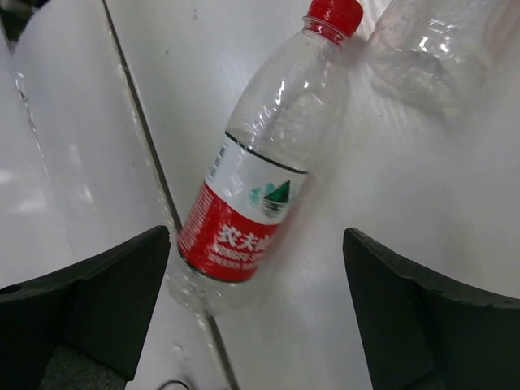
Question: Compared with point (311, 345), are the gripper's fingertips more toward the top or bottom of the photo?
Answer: top

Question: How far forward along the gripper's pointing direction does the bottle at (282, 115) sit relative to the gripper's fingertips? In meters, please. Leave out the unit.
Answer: 0.081

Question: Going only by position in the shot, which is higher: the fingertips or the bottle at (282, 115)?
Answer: the bottle at (282, 115)

